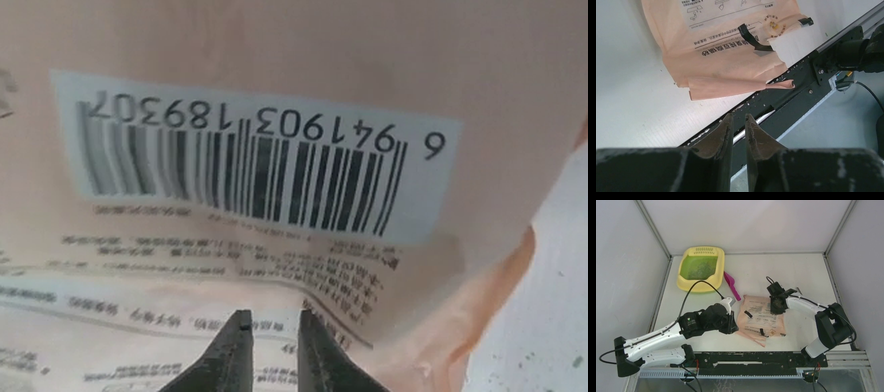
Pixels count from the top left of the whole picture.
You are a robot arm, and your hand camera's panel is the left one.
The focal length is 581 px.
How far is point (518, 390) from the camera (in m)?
0.19
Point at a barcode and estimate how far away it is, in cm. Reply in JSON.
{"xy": [259, 162], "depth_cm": 11.1}
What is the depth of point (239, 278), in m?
0.15
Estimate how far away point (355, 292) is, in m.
0.14
